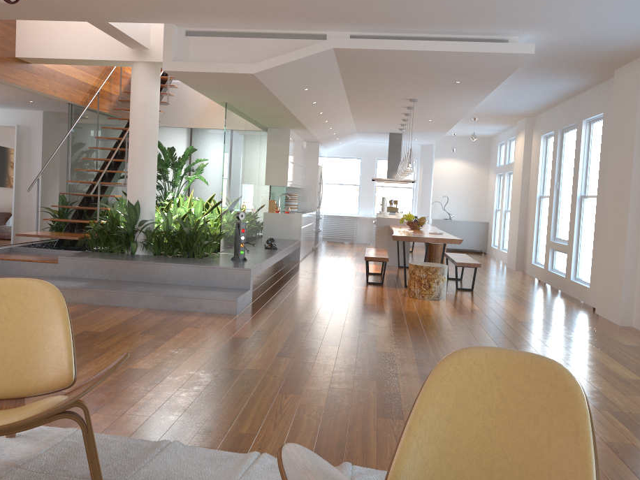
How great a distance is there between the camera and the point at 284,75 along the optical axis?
6.20 meters

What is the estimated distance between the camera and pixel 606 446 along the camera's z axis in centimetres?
311

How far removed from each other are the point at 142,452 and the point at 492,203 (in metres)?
12.5

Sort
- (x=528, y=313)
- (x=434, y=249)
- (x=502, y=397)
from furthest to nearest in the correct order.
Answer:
(x=434, y=249), (x=528, y=313), (x=502, y=397)

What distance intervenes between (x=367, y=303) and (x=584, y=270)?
316 cm

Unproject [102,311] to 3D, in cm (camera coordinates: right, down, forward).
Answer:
(-199, 66, 564)

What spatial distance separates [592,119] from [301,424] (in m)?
6.57

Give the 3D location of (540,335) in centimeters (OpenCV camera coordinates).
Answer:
(200, 87, 567)

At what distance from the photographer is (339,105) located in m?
9.03

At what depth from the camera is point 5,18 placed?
19.4 ft

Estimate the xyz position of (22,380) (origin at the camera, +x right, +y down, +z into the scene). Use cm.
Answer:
(-122, 57, 253)

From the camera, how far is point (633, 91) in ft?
20.7

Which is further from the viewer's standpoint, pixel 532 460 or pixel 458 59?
pixel 458 59

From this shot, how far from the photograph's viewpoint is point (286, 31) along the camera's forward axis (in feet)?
19.2

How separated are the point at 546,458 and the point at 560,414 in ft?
0.41

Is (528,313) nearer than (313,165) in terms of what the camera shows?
Yes

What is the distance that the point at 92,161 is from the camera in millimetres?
9473

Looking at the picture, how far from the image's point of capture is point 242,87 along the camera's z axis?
21.6ft

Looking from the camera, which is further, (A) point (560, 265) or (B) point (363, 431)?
(A) point (560, 265)

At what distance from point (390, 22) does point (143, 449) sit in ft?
13.5

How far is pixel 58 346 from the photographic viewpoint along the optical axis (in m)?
2.60

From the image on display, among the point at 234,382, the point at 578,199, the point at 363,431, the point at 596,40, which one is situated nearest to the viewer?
the point at 363,431

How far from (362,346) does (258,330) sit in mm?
925
